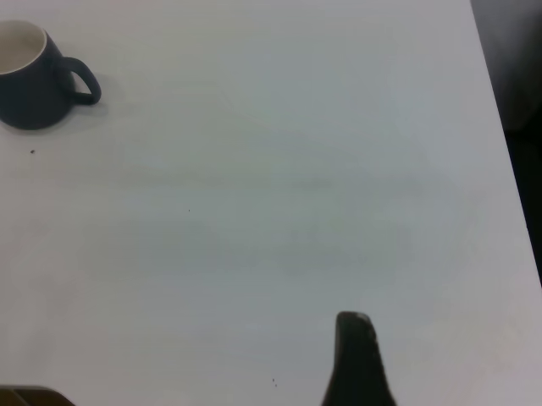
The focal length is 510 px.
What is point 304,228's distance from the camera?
1.673ft

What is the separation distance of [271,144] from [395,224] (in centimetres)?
15.6

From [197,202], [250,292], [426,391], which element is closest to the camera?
[426,391]

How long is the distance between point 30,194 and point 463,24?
538 mm

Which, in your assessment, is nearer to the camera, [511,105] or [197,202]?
[197,202]

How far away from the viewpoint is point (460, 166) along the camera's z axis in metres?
0.544

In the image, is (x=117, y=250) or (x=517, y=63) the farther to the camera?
(x=517, y=63)

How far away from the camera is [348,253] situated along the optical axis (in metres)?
0.498

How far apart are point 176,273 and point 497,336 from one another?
0.971 feet

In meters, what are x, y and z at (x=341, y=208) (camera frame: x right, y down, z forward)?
(0.076, 0.001, 0.521)

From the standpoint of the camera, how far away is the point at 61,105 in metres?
0.558

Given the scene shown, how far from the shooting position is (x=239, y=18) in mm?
643

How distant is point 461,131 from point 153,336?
38.5 centimetres

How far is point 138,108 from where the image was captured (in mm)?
578

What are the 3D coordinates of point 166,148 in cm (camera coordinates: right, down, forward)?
(-10.7, -6.3, 55.3)

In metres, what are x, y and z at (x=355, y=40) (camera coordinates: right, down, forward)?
(0.107, -0.203, 0.627)

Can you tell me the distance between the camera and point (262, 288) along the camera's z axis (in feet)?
1.580

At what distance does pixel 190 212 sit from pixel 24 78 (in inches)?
8.08

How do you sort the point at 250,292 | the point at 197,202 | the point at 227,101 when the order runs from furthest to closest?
the point at 227,101
the point at 197,202
the point at 250,292

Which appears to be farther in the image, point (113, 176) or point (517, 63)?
point (517, 63)

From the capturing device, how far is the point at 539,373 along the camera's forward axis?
44.7 cm

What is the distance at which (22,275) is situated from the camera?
0.487m

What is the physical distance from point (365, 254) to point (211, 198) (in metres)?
0.164
